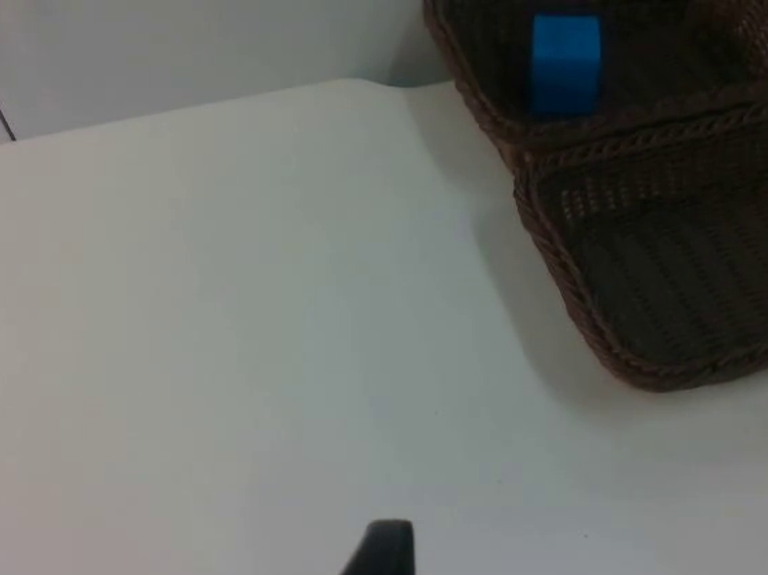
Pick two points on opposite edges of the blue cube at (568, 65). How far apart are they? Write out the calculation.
True size: about 4.9 cm
Opposite edges: (531, 65), (600, 65)
Size in pixels = 600 - 531 = 69 px
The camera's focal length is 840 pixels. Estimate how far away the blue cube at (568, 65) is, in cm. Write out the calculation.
Distance = focal length * true size / size in pixels = 840 * 4.9 / 69 = 59.7 cm
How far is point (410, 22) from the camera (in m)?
0.683
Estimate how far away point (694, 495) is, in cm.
49.3
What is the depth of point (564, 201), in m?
0.575
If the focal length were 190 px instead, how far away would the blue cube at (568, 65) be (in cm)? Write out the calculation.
Distance = focal length * true size / size in pixels = 190 * 4.9 / 69 = 13.5 cm
